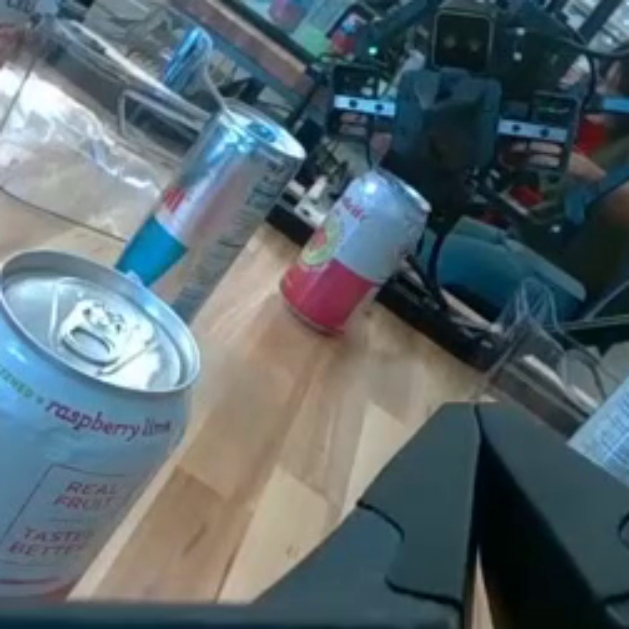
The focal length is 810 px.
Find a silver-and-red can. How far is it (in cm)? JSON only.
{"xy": [358, 248], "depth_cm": 58.9}
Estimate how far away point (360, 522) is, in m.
0.07
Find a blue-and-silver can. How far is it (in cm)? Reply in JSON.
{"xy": [245, 156], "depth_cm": 40.3}
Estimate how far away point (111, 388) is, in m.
0.18
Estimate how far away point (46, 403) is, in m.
0.18
